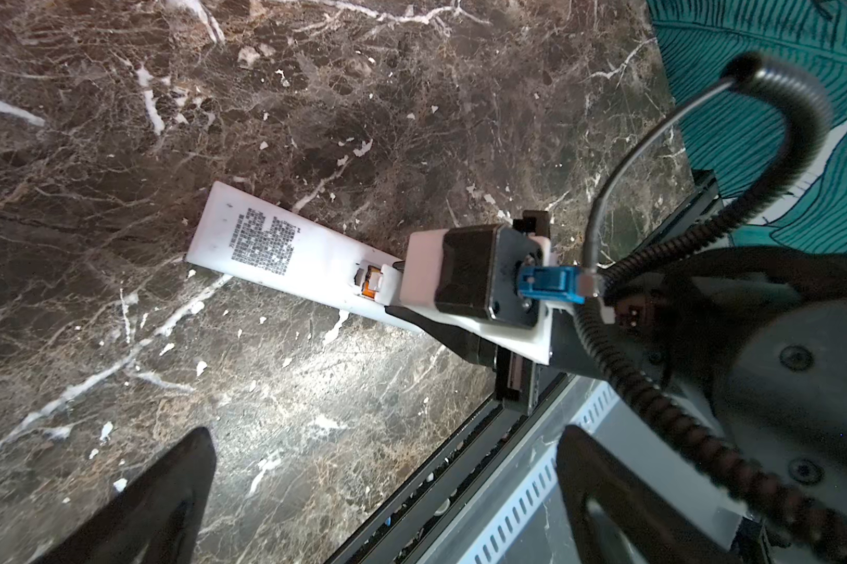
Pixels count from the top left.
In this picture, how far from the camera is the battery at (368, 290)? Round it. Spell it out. Ten inches.
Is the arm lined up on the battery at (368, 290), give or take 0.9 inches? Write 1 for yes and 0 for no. 0
